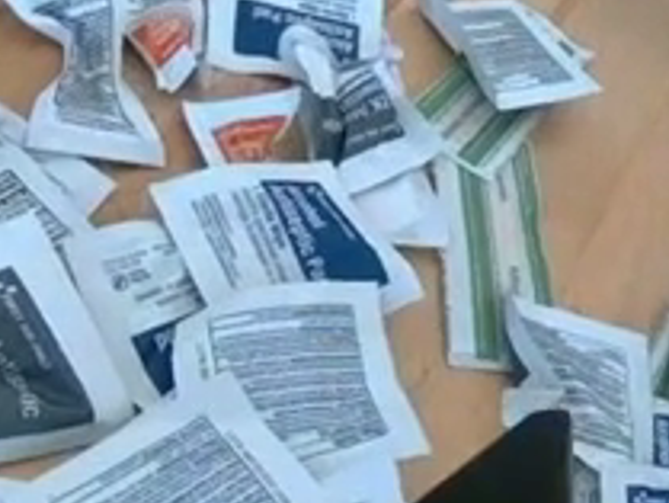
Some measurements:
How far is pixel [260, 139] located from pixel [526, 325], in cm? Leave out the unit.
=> 8.7
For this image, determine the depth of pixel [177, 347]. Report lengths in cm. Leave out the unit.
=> 24.7
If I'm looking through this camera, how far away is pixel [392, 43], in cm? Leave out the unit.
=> 33.3
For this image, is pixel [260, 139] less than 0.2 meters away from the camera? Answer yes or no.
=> No
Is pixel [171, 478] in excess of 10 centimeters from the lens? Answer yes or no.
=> Yes
